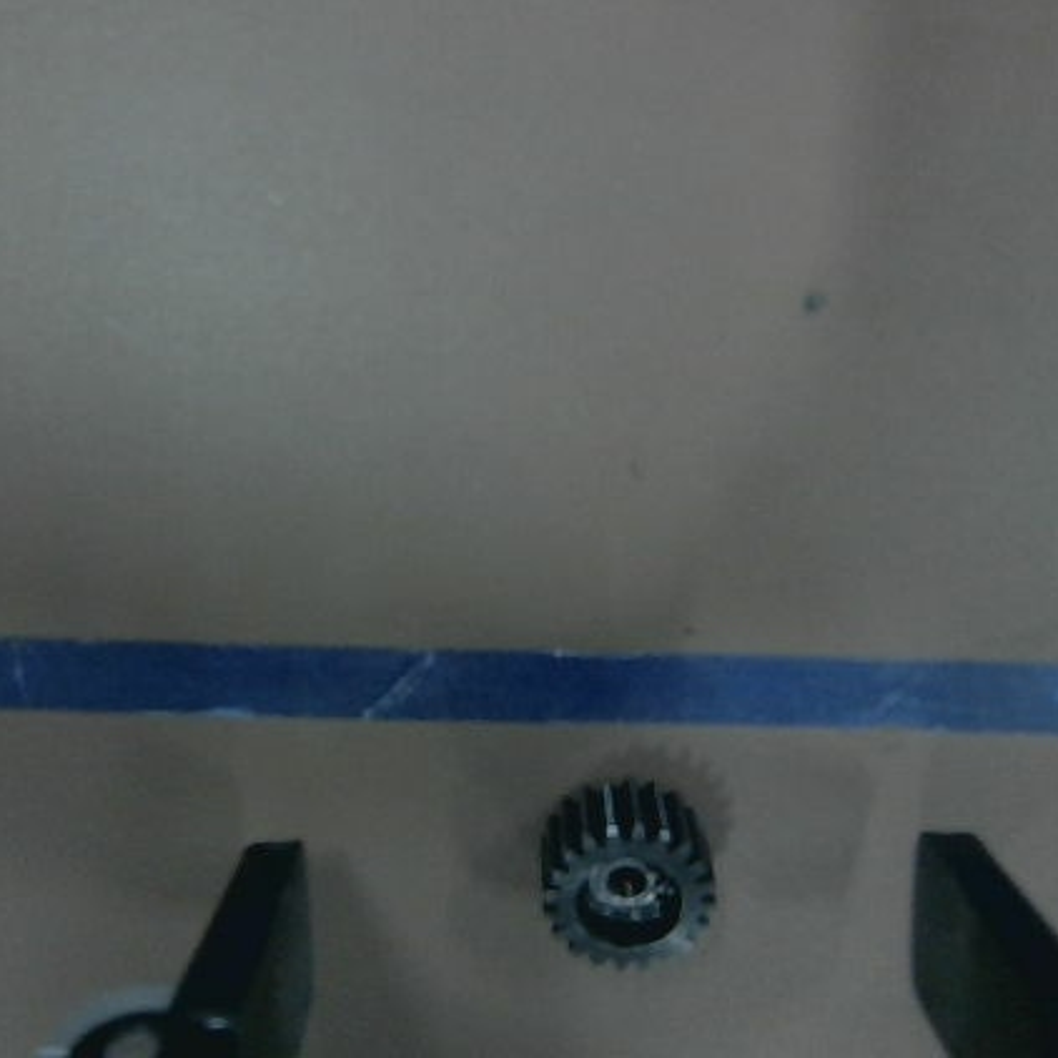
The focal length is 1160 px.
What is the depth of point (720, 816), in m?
0.154
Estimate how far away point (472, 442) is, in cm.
13.9
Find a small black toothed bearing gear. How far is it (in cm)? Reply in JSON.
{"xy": [628, 876], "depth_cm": 14.9}
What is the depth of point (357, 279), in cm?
13.3
